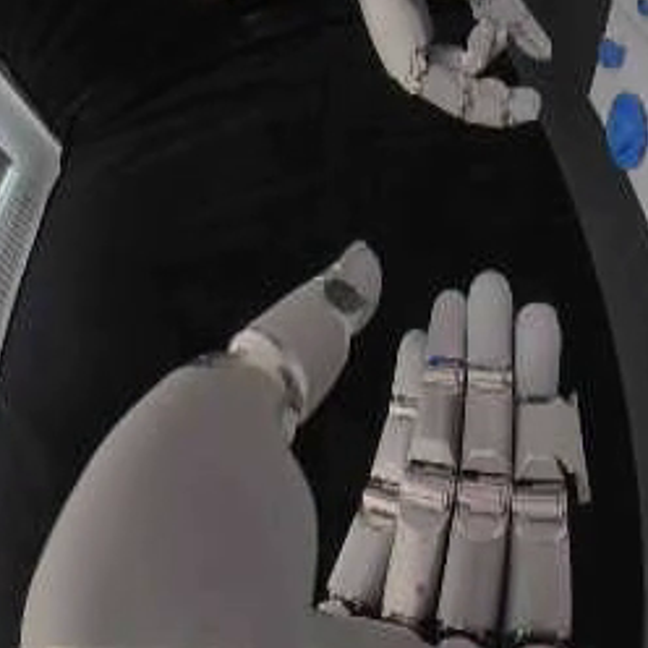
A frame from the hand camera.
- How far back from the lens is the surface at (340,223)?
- approximately 80.5 centimetres
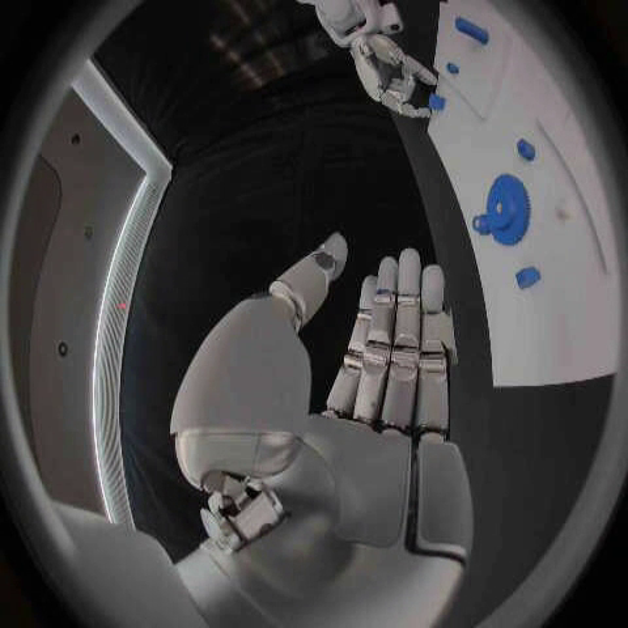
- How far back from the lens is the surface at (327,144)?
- approximately 76.9 centimetres
